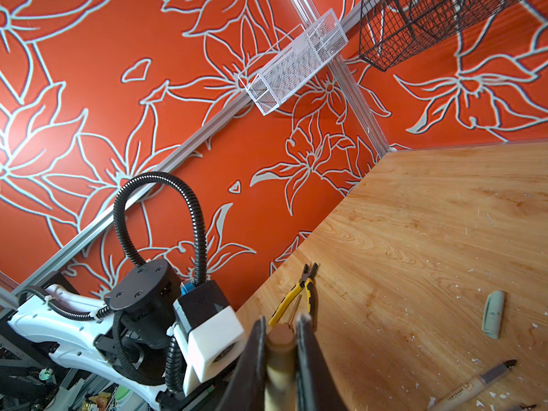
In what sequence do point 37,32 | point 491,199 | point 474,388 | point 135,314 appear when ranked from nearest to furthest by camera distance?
point 135,314 < point 474,388 < point 491,199 < point 37,32

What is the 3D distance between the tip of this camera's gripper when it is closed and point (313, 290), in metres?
0.478

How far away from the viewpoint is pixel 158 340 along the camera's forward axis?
22.6 cm

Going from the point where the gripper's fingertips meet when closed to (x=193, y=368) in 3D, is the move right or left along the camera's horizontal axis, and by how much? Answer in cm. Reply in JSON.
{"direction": "left", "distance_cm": 5.6}

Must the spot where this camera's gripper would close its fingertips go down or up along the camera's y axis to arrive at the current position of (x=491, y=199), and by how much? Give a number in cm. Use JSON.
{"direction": "up", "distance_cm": 5.8}

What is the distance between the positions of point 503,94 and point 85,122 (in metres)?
0.932

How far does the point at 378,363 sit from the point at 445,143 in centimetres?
56.8

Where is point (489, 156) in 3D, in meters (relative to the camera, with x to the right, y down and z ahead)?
(0.465, -0.099, 0.475)

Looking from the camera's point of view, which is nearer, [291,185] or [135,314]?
[135,314]

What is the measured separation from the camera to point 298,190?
0.760 metres

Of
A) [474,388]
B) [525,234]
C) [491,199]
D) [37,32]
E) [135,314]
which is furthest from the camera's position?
[37,32]

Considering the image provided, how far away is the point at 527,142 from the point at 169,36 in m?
0.847

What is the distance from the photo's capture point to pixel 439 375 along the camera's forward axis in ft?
0.942

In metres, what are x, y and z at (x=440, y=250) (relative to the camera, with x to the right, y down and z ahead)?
(0.297, 0.075, 0.402)

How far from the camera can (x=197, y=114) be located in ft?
2.095

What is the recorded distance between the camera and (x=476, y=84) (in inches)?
18.55

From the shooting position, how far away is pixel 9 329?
1.074ft

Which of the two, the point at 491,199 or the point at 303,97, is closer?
the point at 491,199

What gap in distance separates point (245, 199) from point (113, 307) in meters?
0.510

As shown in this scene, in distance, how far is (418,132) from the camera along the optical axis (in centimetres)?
66.6

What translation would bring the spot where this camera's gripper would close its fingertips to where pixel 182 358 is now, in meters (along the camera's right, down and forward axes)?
(-0.073, 0.062, 0.087)

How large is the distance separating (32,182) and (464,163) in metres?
1.004

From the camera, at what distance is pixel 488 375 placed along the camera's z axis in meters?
0.253

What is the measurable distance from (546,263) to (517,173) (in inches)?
7.61

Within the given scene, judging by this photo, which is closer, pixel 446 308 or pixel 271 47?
pixel 446 308

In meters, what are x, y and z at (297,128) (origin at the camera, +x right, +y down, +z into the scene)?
(0.075, -0.232, 0.732)

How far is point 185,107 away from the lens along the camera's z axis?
62.8 centimetres
